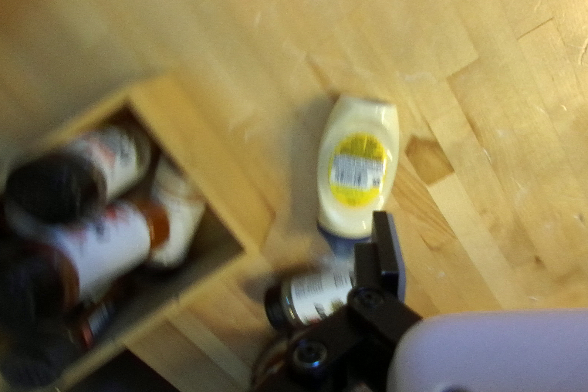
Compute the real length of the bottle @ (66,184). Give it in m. Best guess, 0.099 m.
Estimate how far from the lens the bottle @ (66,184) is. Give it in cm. 22.9 cm from the camera.
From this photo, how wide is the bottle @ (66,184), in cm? Roughly 4.6 cm.
